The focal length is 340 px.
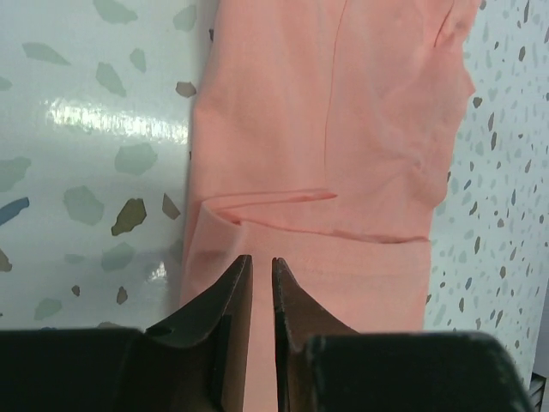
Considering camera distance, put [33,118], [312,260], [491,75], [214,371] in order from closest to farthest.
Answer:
[214,371] → [33,118] → [312,260] → [491,75]

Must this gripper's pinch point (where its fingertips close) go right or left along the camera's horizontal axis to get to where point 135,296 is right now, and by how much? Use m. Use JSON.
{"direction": "left", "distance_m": 0.063}

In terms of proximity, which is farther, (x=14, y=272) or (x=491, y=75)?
(x=491, y=75)

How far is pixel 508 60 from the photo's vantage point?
0.368 metres

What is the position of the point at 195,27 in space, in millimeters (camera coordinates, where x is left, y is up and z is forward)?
(42, 90, 165)

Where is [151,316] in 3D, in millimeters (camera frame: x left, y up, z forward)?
(66, -55, 171)

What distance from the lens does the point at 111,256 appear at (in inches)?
6.15

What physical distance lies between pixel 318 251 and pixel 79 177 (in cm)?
14.1

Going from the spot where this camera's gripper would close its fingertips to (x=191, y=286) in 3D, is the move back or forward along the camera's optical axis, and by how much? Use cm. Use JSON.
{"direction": "forward", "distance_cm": 2.3}

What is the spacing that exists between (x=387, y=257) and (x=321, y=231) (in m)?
0.074

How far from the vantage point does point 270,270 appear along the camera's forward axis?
0.655 ft

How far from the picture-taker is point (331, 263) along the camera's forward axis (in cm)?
22.6

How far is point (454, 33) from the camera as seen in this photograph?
274mm

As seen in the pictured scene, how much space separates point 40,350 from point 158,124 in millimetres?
144

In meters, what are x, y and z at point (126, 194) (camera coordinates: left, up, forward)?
(0.072, 0.007, 0.157)

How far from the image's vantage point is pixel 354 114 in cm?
22.8

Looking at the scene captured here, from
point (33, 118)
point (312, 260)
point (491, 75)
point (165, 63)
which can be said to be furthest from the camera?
point (491, 75)

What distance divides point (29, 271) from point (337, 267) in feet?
0.562

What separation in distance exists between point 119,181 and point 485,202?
0.384m

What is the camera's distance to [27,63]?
12.9 cm

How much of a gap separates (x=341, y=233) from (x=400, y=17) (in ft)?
0.532

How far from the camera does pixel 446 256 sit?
34.4cm

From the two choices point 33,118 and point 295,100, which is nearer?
point 33,118

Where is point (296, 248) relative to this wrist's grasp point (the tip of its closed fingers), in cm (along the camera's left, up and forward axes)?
(-1.8, 0.0, 6.0)

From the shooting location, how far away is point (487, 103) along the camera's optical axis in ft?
1.158

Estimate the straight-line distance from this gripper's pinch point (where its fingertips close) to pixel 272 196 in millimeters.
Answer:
57

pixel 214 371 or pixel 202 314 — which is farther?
pixel 202 314
